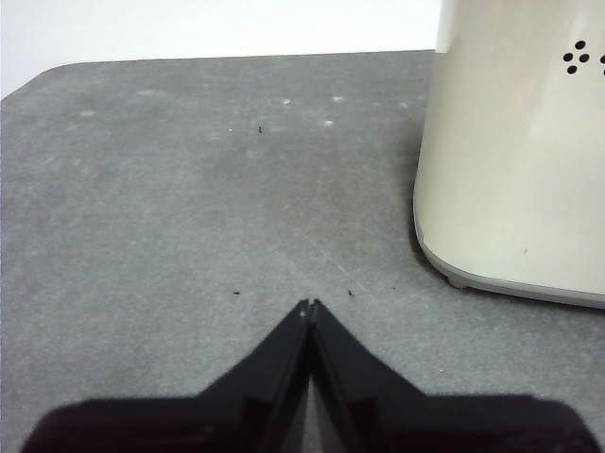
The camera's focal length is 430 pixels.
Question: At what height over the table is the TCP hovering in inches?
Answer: ~3.9 inches

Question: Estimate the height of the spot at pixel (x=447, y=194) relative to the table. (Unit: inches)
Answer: ~2.6 inches

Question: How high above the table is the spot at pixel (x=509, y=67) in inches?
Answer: ~5.5 inches

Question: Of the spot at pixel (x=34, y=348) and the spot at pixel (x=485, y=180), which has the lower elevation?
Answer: the spot at pixel (x=34, y=348)

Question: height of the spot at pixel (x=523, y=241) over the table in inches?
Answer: ~2.1 inches

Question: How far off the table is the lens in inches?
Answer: ~7.8 inches

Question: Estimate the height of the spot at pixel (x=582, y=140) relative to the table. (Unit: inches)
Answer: ~4.4 inches

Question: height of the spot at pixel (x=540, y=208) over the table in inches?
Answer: ~2.9 inches

